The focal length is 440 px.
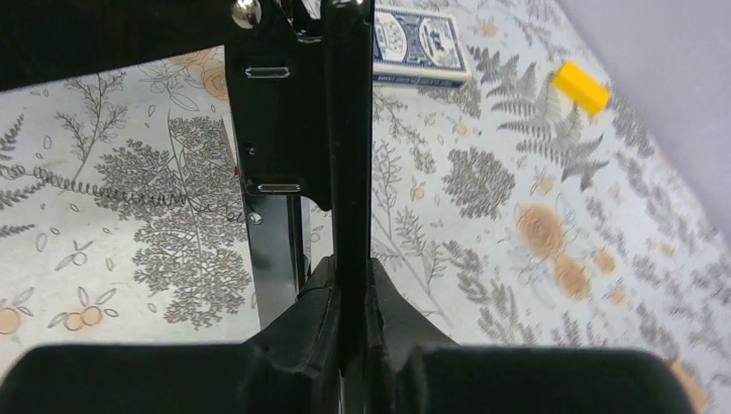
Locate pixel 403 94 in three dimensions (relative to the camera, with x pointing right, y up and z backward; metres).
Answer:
(0.029, 0.087, -0.339)

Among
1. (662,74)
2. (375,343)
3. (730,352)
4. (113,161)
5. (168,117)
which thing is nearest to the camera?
(375,343)

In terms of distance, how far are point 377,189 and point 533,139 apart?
0.153 metres

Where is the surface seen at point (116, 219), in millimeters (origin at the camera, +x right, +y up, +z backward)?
(-139, -7, -239)

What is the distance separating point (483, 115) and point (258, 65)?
0.956 feet

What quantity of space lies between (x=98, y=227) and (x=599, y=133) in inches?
15.60

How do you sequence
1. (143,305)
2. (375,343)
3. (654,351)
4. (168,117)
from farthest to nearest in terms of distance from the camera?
(654,351) > (168,117) > (143,305) > (375,343)

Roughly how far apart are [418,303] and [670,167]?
11.74 inches

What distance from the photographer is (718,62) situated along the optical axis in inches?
14.16

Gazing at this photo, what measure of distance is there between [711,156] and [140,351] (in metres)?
0.481

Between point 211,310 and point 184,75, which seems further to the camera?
point 184,75

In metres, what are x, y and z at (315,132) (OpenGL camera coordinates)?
(-0.012, 0.017, -0.102)

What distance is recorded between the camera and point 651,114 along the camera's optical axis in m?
0.415

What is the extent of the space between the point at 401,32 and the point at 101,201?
9.41 inches

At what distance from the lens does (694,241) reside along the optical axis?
37.8cm

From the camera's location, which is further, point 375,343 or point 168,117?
point 168,117

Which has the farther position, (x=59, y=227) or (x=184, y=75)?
(x=184, y=75)

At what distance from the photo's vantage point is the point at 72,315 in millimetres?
215

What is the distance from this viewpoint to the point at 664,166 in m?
0.406

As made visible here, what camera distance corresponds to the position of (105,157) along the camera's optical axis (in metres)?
0.250

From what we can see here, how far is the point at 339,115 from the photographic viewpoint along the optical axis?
0.308 ft

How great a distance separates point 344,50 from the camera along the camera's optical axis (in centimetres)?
8.8

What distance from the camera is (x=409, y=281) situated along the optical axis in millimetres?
280
